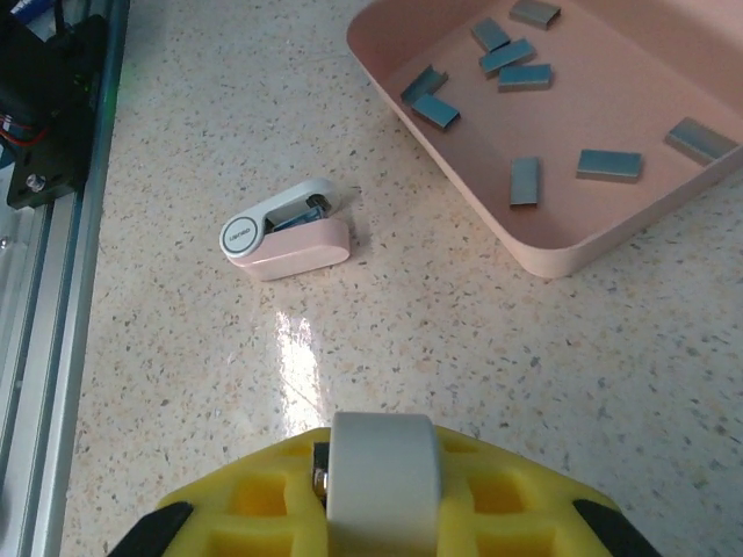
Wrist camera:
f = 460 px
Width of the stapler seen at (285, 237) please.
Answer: Approx. 42 millimeters
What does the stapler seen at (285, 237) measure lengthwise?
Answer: Approx. 62 millimeters
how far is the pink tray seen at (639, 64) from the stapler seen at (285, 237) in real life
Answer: Approx. 196 millimeters
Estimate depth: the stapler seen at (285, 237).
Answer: Approx. 229 millimeters
